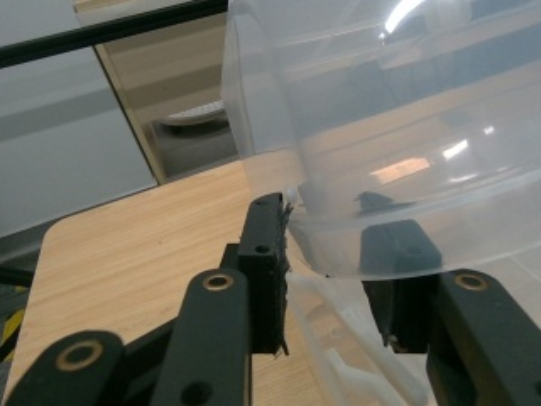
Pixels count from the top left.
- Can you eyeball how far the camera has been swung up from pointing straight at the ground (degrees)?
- roughly 52 deg
